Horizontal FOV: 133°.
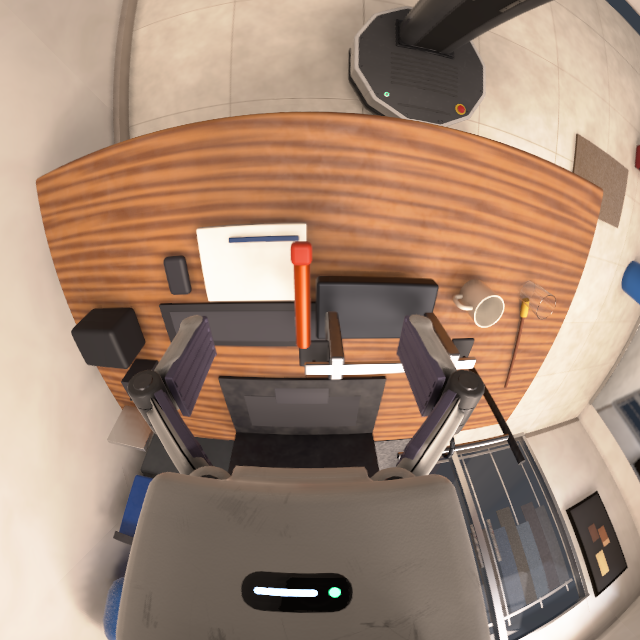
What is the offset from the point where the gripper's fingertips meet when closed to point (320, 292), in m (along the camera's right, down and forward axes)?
(0.008, -0.062, 0.405)

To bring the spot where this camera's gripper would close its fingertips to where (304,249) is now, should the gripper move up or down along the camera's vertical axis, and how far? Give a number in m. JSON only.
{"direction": "up", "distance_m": 0.084}

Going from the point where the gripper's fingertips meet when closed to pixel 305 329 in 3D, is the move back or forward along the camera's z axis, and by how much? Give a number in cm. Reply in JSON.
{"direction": "forward", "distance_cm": 22.2}

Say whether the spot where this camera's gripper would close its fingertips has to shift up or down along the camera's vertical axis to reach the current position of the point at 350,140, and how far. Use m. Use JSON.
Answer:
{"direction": "up", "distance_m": 0.359}

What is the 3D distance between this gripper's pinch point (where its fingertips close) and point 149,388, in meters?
0.077

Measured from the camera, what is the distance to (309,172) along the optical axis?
0.494 meters

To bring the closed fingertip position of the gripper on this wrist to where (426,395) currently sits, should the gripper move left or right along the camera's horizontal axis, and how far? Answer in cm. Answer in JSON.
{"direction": "right", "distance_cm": 5.0}

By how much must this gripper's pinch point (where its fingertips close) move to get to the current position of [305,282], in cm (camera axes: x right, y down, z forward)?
(-1.0, -5.2, 18.7)

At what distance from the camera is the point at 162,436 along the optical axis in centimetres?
7.7

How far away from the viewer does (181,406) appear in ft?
0.329

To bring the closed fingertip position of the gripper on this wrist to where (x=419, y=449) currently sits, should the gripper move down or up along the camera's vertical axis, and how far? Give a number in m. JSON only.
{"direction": "down", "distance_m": 0.030}

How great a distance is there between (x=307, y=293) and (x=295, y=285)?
0.018m

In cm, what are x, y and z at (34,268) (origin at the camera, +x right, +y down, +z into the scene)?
(-99.9, -18.0, 58.0)

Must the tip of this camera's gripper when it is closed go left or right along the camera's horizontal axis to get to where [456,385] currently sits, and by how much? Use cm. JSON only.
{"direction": "right", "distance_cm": 5.6}

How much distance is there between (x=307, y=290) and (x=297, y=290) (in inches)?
0.47

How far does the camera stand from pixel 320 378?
78.4 cm

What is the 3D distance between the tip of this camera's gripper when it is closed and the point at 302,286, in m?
0.195

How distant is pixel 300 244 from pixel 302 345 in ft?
0.466

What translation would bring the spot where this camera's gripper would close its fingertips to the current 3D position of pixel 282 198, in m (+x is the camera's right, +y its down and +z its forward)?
(-0.069, -0.255, 0.386)

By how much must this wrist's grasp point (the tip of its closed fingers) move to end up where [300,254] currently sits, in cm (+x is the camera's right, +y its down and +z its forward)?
(-1.4, -7.9, 15.8)
